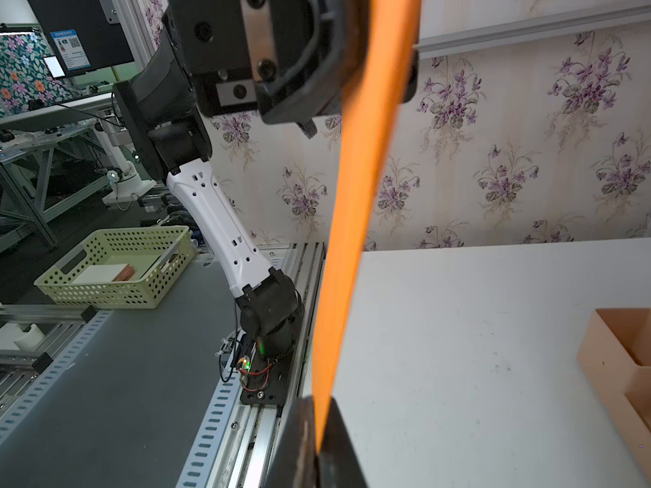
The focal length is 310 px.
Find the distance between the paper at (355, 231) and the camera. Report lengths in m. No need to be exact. 0.06
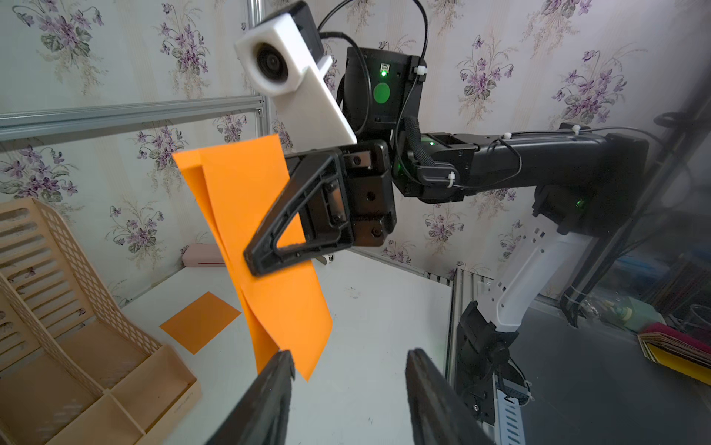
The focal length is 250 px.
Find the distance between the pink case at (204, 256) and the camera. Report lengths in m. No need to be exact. 0.71
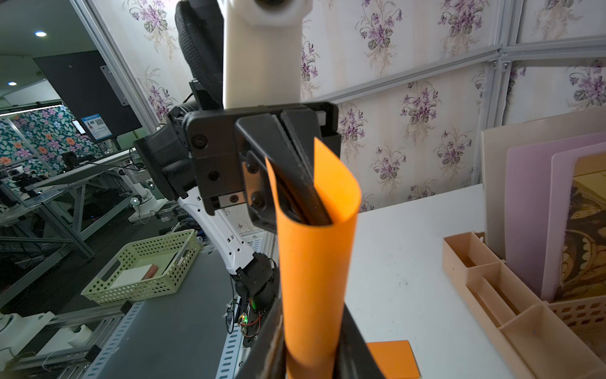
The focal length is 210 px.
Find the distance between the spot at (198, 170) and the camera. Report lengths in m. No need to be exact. 0.13
